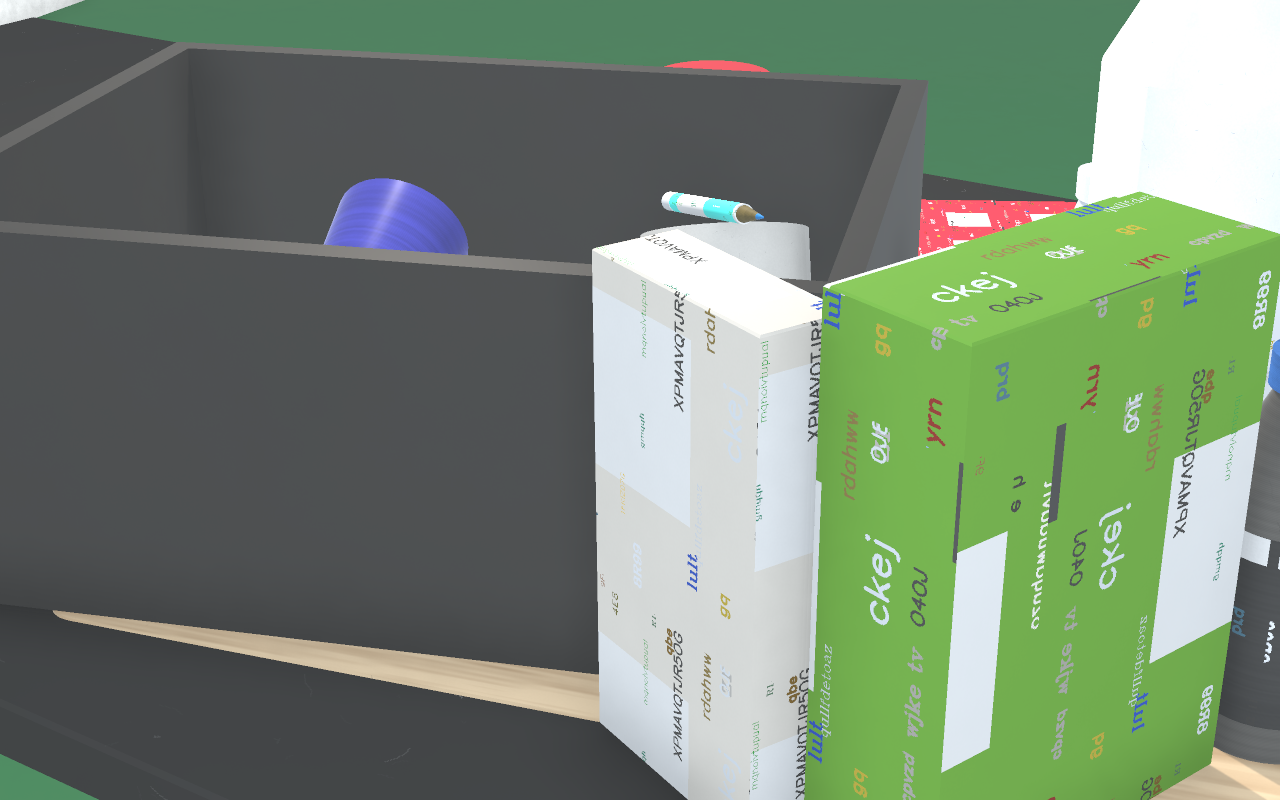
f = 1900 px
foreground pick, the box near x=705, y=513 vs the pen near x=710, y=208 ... box
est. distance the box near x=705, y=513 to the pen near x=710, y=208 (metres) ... 0.295
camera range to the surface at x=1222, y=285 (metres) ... 0.602
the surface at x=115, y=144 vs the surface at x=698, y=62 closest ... surface at x=115, y=144
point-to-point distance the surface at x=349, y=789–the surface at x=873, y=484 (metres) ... 0.239
